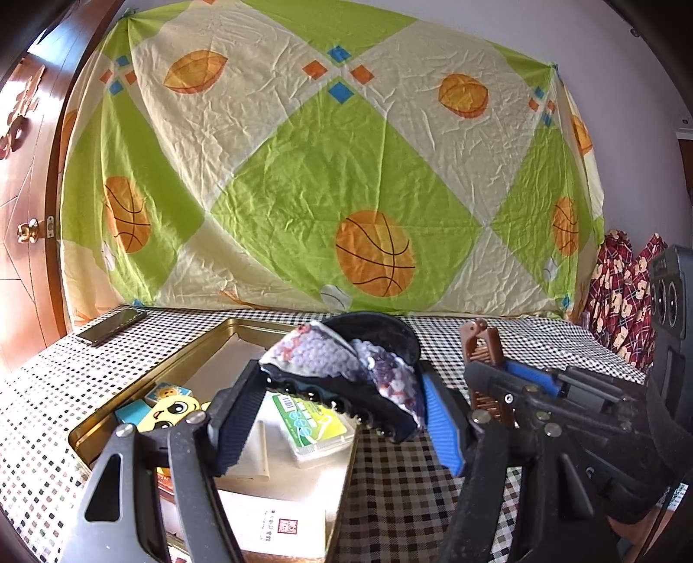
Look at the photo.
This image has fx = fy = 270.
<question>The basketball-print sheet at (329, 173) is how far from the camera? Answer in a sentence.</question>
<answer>I'd estimate 0.422 m.</answer>
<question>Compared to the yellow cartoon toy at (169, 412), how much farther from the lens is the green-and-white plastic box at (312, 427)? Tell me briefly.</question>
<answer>Close to 0.042 m.</answer>
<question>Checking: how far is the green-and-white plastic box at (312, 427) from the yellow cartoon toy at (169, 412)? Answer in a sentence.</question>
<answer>It's about 0.112 m.</answer>
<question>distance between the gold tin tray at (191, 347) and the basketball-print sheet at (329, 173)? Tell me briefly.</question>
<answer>Best guess: 0.347 m.</answer>
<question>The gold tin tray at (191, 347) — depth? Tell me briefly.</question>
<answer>Estimated at 0.265 m.</answer>
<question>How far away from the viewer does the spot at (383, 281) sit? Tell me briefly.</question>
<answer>0.488 m, roughly.</answer>
